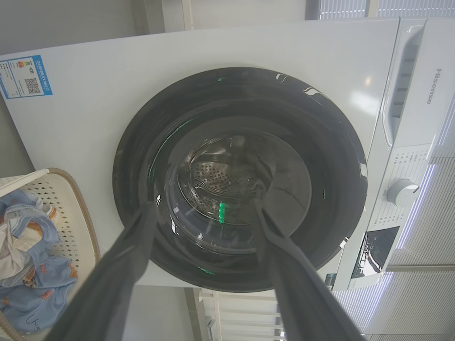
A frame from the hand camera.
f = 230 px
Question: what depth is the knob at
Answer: 41.2 centimeters

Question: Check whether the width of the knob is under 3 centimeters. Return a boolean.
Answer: False

